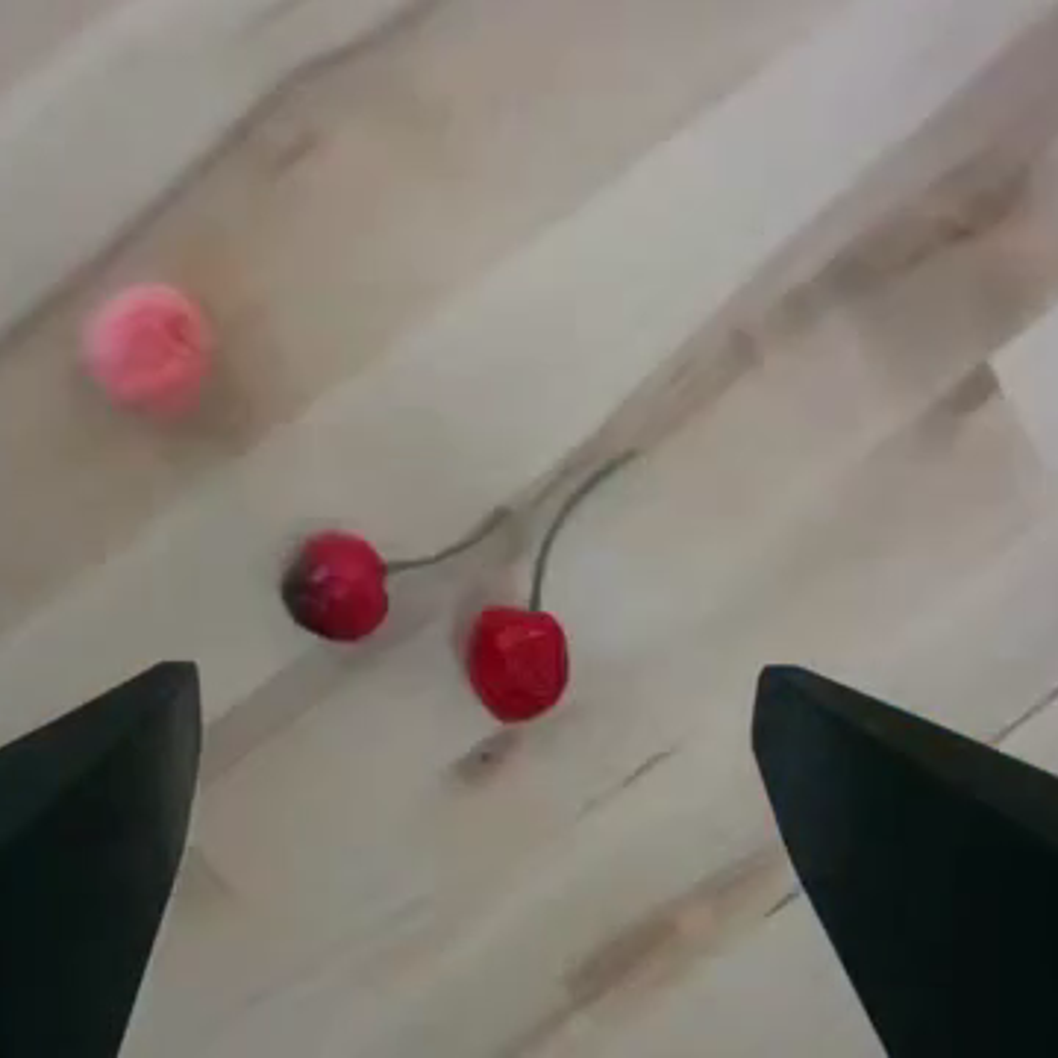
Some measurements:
Check whether the width of the red cherry seen at x=515, y=645 is under 10 millimeters.
[A] Yes
[B] No
Answer:
[B]
